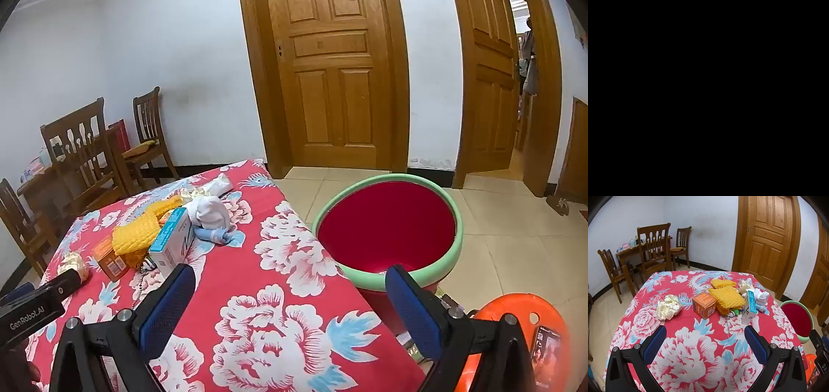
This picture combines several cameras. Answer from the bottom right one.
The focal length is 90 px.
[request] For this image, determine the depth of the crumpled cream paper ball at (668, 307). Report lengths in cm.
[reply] Somewhere near 21.5 centimetres.
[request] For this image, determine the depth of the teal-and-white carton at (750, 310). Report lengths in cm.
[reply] Somewhere near 20.0 centimetres.
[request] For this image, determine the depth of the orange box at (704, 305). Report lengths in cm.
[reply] Somewhere near 21.5 centimetres.
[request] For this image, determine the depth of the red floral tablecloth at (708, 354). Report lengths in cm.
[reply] Somewhere near 16.6 centimetres.
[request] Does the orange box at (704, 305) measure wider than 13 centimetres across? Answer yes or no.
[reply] No.
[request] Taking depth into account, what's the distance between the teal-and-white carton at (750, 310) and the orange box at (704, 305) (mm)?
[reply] It comes to 109 millimetres.
